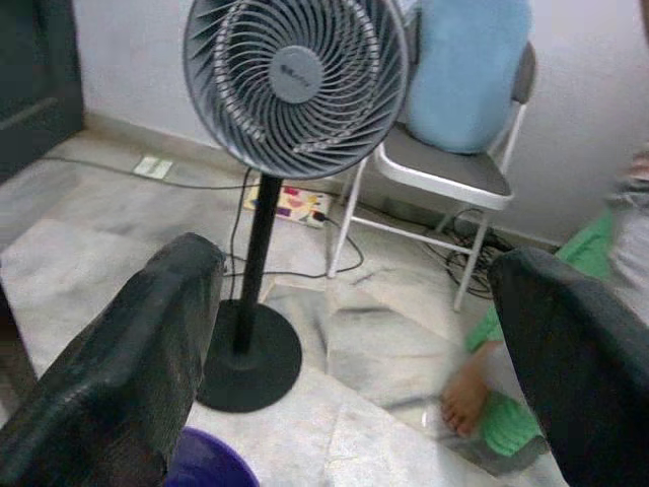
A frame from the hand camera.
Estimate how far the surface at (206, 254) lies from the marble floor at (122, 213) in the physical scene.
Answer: About 120.6 cm.
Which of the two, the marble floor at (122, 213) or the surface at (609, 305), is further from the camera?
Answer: The marble floor at (122, 213), it's more distant.
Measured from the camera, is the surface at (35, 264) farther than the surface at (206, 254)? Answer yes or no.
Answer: yes
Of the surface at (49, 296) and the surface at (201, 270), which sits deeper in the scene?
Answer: the surface at (49, 296)
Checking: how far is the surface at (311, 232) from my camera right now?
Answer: The depth is 132.3 cm.
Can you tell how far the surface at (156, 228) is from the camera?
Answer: It's about 115.0 cm away.
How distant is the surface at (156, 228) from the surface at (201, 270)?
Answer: Around 115.6 cm, point to point.
